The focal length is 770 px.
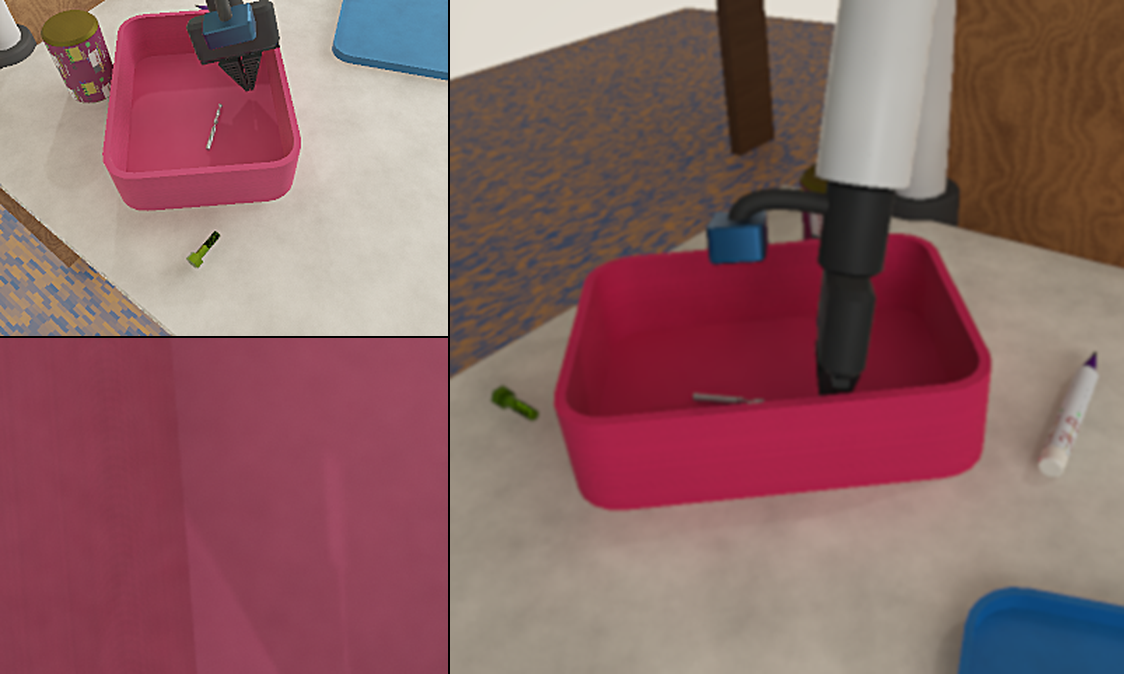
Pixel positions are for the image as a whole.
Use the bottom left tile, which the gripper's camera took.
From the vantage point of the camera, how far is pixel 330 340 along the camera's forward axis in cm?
14.5

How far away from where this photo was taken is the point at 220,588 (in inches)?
5.89

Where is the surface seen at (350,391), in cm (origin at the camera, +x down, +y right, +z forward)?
(-2.1, 2.3, 14.3)

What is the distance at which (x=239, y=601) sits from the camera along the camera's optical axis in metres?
0.15

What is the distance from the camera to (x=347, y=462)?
14.2 cm

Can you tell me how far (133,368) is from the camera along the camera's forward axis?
5.47 inches

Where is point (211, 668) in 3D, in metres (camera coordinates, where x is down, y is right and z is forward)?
(0.032, -0.003, 0.149)

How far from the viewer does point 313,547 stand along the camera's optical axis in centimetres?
14.4

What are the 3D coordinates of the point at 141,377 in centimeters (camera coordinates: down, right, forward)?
(-2.3, -1.5, 14.1)

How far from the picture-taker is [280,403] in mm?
147

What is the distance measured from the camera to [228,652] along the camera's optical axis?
14.8 centimetres

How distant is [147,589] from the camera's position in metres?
0.13
